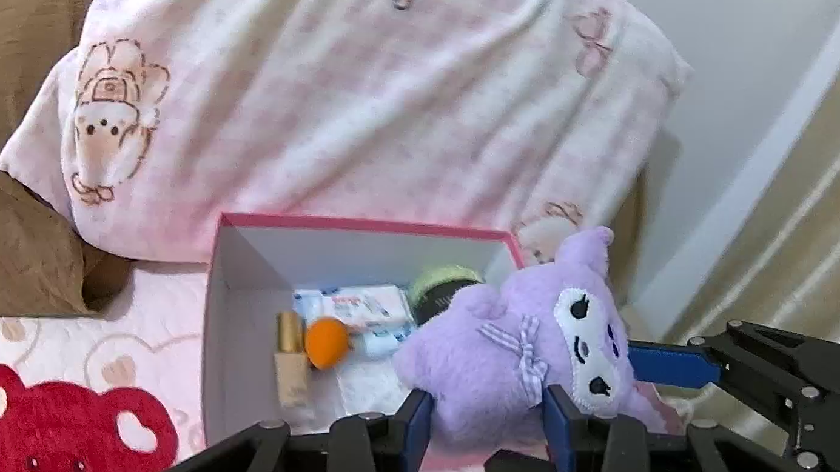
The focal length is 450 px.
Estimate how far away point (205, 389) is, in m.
0.242
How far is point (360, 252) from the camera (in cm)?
41.0
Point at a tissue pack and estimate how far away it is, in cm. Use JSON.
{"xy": [359, 303], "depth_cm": 41.0}
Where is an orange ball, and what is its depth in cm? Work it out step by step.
Pixel: (327, 341)
Opposite edges: (327, 317), (327, 369)
Size in the image = 369 − 317 = 52 px
True size ≈ 4.3 cm
Distance from the camera = focal length × true size ÷ size in the image = 450 × 4.3 ÷ 52 = 37.2 cm
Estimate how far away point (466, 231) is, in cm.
42.8
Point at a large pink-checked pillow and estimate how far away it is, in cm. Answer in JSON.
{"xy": [359, 85], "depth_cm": 34.4}
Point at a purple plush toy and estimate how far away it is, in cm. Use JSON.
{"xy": [499, 364], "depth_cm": 15.0}
